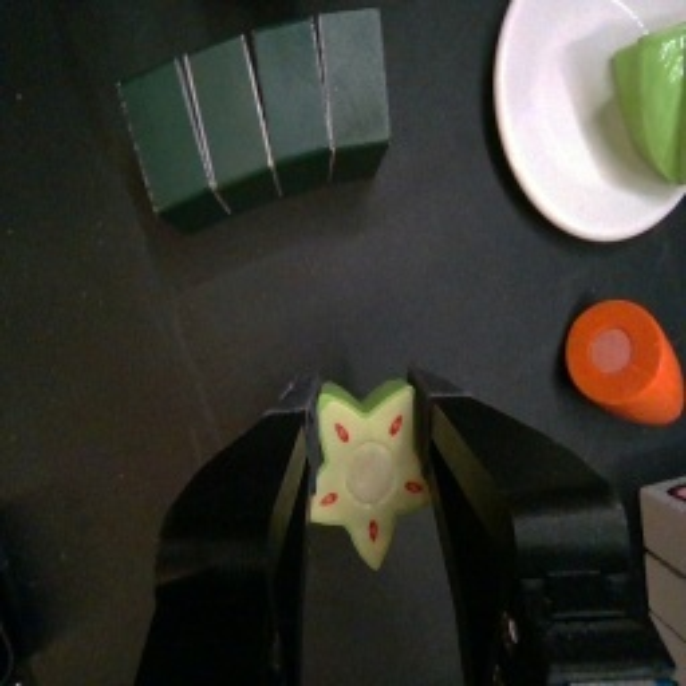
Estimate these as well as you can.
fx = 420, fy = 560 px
At what distance from the camera does the surface at column 529, row 116 appear?
Answer:
The surface at column 529, row 116 is at a depth of 17.4 centimeters.
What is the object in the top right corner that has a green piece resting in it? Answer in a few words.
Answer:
A white plate
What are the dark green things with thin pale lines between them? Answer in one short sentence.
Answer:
They are dark green blocks lined up side by side in a row.
Let me know the depth of the surface at column 84, row 614.
Answer:
Measured from the camera, the surface at column 84, row 614 is 17.4 centimeters away.
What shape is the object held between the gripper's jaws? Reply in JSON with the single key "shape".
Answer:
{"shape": "star"}
